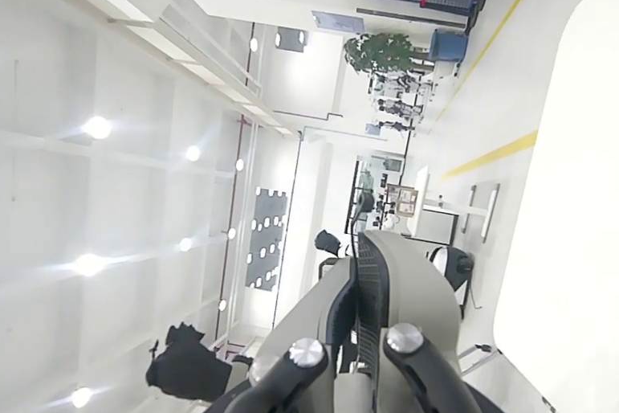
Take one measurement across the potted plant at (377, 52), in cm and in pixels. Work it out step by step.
Actual size ≈ 103.1 cm
Edges: (344, 54), (417, 50)
Size in pixels = √((417 - 344)² + (54 - 50)²) = 73 px
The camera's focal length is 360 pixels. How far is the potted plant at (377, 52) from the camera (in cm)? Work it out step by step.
Distance = focal length × actual size / size in pixels = 360 × 103.1 / 73 = 508.4 cm
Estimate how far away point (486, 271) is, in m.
2.683
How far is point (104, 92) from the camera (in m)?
4.655
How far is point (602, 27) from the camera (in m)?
0.489
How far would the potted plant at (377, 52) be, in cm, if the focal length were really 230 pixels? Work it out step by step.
Distance = focal length × actual size / size in pixels = 230 × 103.1 / 73 = 324.8 cm
